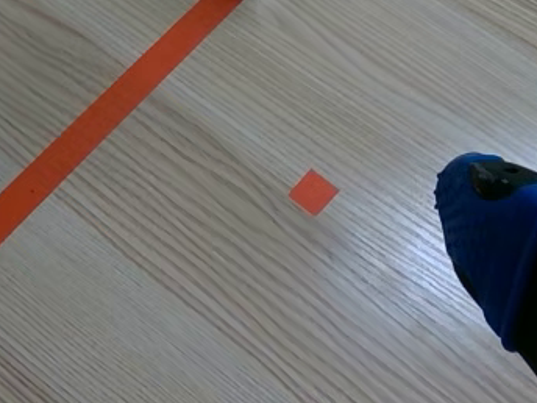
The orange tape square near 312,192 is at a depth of 0.33 meters.
